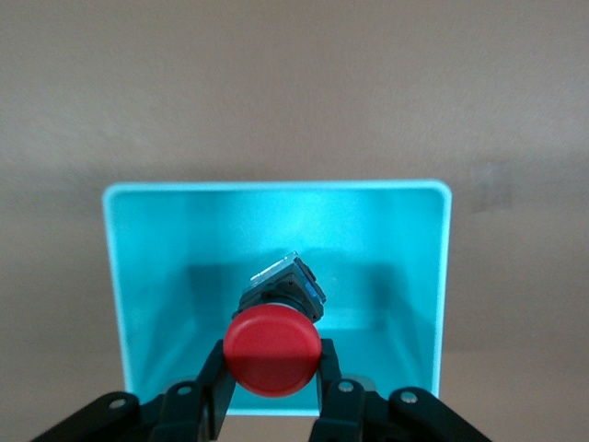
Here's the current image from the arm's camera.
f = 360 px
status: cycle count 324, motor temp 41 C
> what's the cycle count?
324
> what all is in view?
A blue bin, a red push button with a dark body, the black gripper fingers and a plain brownish-grey surface.
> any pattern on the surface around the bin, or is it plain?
mostly plain, no bold pattern
> Depth reading at the spot at (152,105)?
8.2 inches
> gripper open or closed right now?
It's partly closed, with the fingers on either side of the part.
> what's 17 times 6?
102
> How far is the spot at (167,200) from me, looking through this camera?
7.7 inches
